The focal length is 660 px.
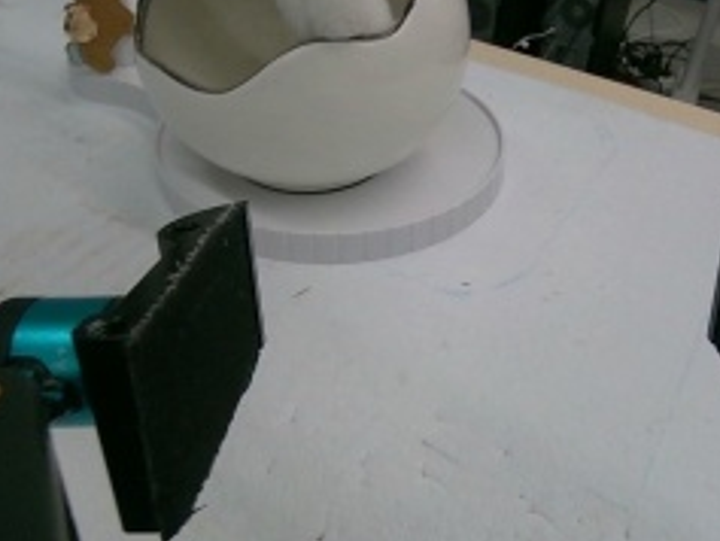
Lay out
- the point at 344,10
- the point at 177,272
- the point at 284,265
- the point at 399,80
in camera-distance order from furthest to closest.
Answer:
the point at 284,265, the point at 399,80, the point at 344,10, the point at 177,272

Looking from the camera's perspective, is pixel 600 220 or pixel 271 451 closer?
pixel 271 451

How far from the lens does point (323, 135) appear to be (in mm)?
243

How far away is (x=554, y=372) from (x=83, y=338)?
0.598 feet

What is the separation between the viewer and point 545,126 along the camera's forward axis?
1.192ft

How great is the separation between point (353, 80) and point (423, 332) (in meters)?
0.092

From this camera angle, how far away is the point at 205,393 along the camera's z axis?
0.090 meters

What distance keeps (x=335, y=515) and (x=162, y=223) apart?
0.520 feet

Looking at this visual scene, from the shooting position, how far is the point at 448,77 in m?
0.255

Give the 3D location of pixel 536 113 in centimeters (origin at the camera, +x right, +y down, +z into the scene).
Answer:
(10.2, -9.0, 37.4)

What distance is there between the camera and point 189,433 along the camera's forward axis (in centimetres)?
8.6

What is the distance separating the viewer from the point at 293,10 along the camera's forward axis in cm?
21.7

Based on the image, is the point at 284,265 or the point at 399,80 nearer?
the point at 399,80

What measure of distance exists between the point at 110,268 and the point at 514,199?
6.99 inches

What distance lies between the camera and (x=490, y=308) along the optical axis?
0.251m

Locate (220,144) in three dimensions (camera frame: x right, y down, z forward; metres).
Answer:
(-0.052, -0.047, 0.256)

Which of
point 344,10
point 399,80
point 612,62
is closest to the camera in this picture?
point 344,10

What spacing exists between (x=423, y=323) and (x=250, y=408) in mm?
70

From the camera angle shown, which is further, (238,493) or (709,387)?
(709,387)

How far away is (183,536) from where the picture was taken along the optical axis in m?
0.185

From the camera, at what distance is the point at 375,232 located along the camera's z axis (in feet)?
0.885

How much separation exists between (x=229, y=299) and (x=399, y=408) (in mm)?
128

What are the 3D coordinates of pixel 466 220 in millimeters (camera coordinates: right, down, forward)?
(48, -22, 290)
